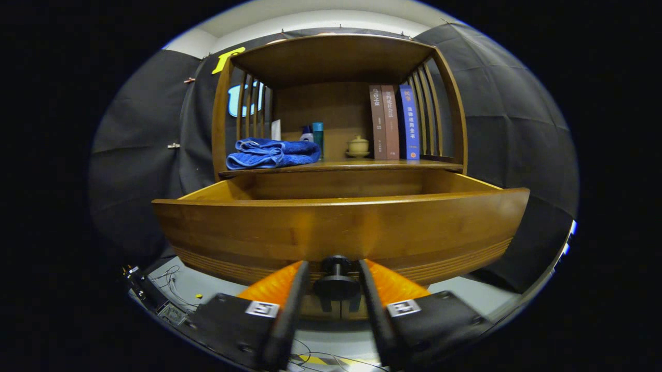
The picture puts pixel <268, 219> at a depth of 13.7 cm.
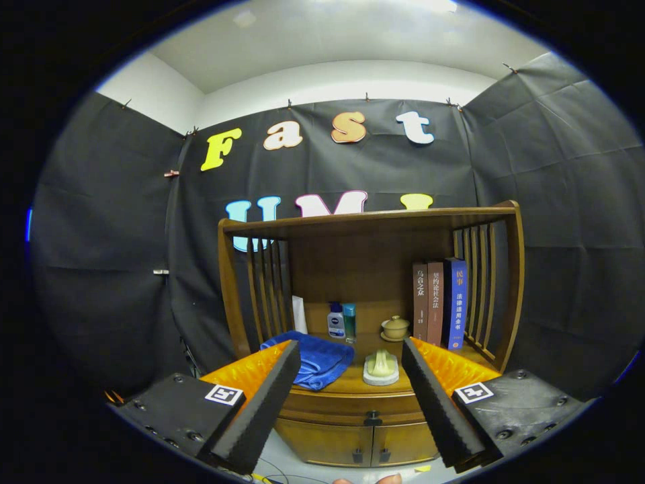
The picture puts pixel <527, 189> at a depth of 60.5 cm.
